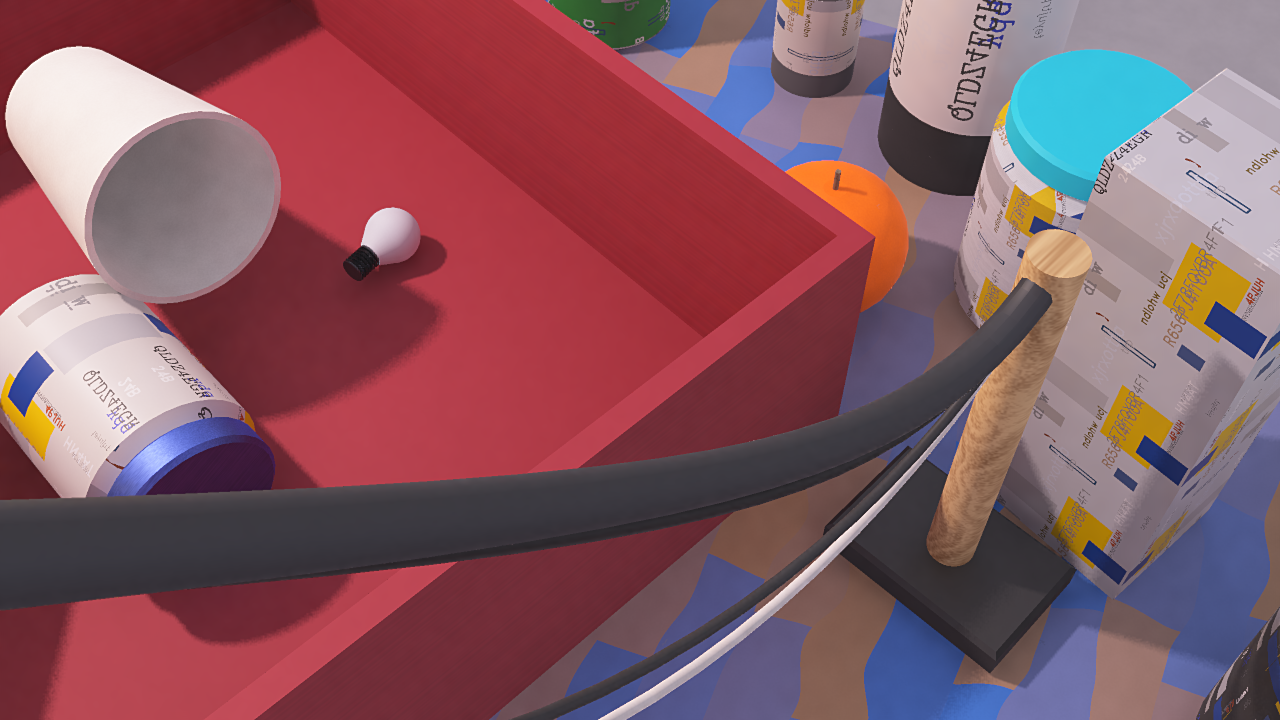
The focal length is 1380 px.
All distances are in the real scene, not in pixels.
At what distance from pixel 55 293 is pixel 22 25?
0.605 feet

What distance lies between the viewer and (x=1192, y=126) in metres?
0.427

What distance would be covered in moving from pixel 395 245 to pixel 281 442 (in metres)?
0.105

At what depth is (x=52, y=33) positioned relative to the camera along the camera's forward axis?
0.662 m

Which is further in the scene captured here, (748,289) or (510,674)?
(748,289)

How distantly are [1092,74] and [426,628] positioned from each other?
1.129 ft

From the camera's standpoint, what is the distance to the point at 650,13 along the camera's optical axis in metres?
0.721

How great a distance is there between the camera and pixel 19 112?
1.878 feet

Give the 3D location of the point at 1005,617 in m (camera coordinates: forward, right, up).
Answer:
(0.520, 0.138, -0.097)

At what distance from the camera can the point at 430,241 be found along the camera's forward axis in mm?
649

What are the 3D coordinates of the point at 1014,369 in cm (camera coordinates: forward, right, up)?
(43.3, 11.8, -0.3)

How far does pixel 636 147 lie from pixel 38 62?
0.255 metres

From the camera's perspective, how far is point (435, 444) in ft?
1.904

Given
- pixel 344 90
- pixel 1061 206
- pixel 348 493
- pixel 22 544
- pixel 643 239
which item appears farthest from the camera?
pixel 344 90

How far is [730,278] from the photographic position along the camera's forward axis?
1.865 feet

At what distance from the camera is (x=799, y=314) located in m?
0.488

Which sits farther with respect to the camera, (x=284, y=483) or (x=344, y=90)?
(x=344, y=90)
